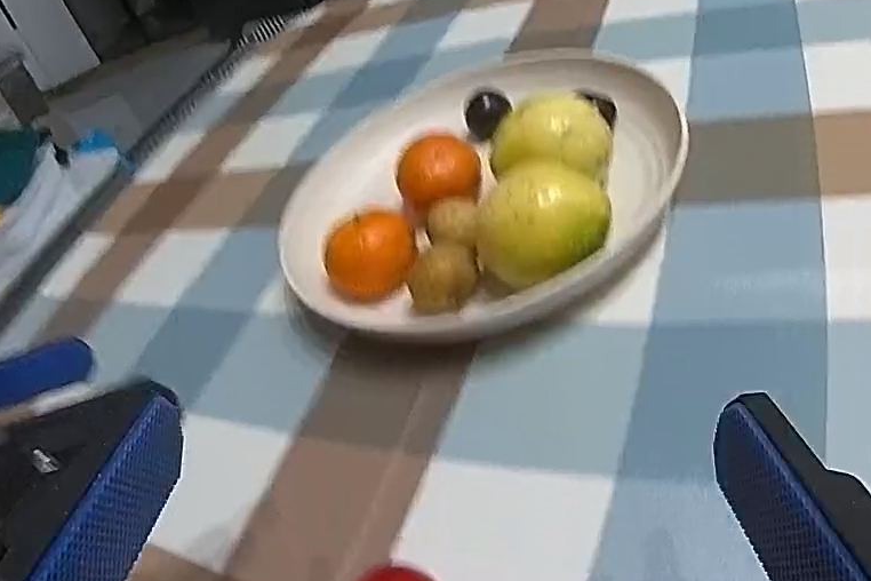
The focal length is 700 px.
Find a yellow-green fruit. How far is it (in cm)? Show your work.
Position in the image: (545, 217)
Edge pixels: (478, 249), (602, 188)
Size in pixels = √((602 − 478)² + (249 − 188)²) = 138 px
Real size ≈ 5.3 cm
Distance = focal length × real size ÷ size in pixels = 700 × 5.3 ÷ 138 = 26.9 cm
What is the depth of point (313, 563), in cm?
22.6
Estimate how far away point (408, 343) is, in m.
0.297
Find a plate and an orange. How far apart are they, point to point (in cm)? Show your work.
Plate: pixel (356, 176), depth ≈ 39.4 cm
Orange: pixel (368, 253), depth ≈ 30.6 cm
Offset across the image ≈ 4.2 cm
Depth offset = 39.4 − 30.6 = 8.8 cm
Straight-line distance = √(offset across the image² + depth offset²) = √(4.2² + 8.8²) = 9.8 cm
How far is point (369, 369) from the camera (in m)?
0.294
